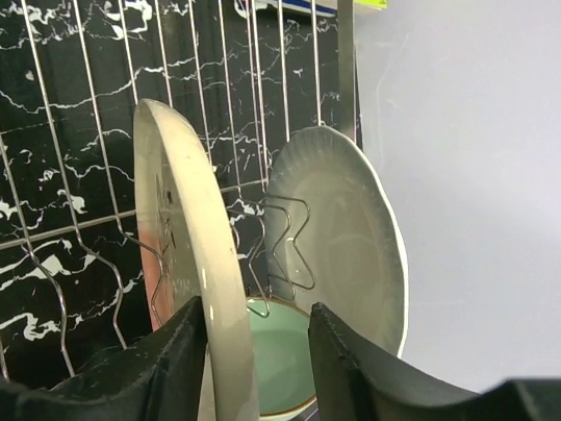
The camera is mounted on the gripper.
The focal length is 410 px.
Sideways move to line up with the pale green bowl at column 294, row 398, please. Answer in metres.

Right 0.024 metres

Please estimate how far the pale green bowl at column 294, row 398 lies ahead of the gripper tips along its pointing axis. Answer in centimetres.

2.5 centimetres

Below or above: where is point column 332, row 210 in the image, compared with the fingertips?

Above

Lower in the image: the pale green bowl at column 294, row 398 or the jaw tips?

The pale green bowl at column 294, row 398

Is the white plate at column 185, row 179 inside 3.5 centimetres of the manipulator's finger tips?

No

